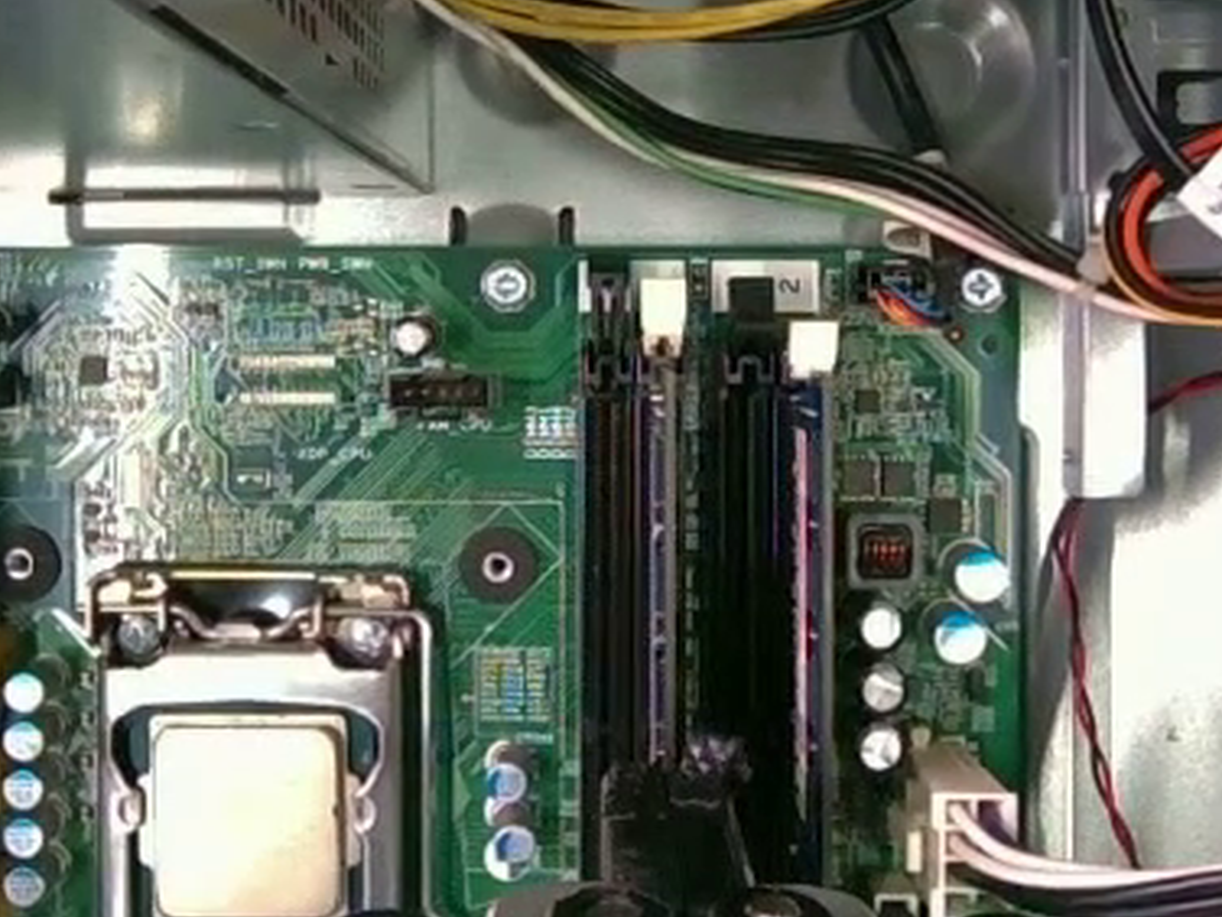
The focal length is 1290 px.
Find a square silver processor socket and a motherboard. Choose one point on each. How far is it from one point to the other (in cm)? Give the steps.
Square silver processor socket: pixel (242, 843), depth: about 19.4 cm
Motherboard: pixel (60, 625), depth: about 20.0 cm
Offset across the image: about 4.3 cm
Depth offset = 20.0 - 19.4 = 0.6 cm
Distance = sqrt(offset across the image^2 + depth offset^2) = sqrt(4.3^2 + 0.6^2) = 4.3 cm
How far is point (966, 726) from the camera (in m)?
0.191
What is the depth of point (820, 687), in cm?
17.6
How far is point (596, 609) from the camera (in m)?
0.190
